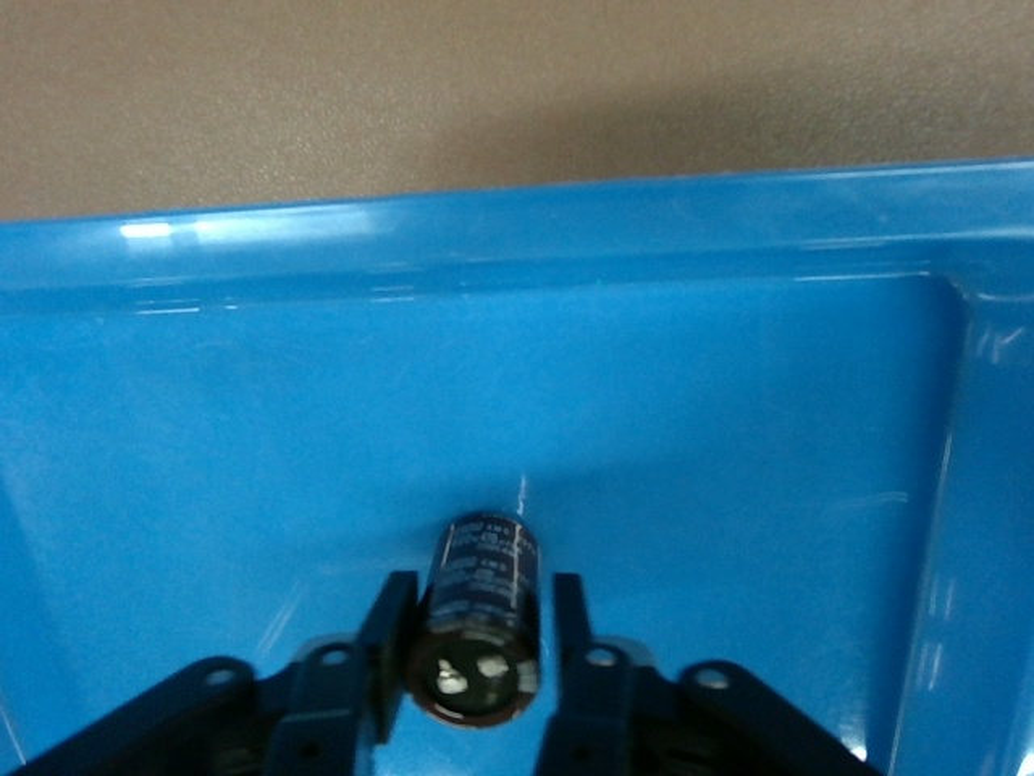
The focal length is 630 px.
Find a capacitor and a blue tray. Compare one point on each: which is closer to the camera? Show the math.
Capacitor: at (472, 666), depth ~ 13.1 cm
Blue tray: at (745, 395), depth ~ 15.8 cm
Depths: 13.1 < 15.8
Closer to the camera: capacitor
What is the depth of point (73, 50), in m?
0.140
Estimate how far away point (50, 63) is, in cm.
14.2
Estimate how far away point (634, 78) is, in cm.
13.8
